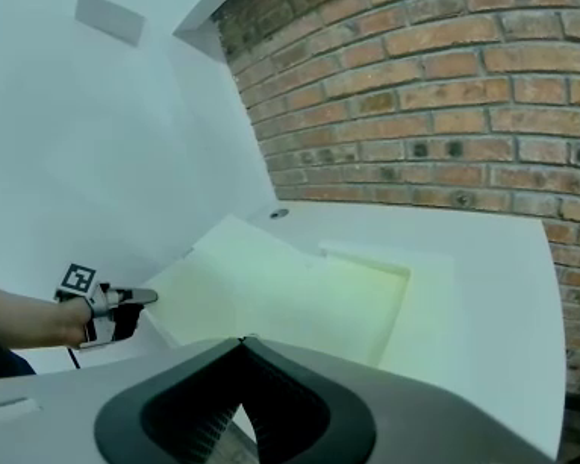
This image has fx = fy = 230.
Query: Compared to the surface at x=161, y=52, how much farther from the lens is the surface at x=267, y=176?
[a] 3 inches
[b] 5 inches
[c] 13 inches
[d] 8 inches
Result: [c]
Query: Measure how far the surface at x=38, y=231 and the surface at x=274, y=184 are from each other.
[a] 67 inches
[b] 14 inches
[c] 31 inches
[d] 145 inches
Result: [c]
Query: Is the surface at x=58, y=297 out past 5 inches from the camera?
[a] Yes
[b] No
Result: [a]
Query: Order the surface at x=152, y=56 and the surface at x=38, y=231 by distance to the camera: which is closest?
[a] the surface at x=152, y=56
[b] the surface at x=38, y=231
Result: [b]
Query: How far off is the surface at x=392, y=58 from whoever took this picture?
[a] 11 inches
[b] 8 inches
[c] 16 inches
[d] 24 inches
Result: [c]
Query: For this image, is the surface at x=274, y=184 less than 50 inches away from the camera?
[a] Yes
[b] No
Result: [a]
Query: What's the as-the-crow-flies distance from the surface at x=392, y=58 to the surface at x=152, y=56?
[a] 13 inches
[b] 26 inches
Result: [b]
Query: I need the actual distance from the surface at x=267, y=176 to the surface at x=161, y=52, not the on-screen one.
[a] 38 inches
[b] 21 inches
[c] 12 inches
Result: [b]
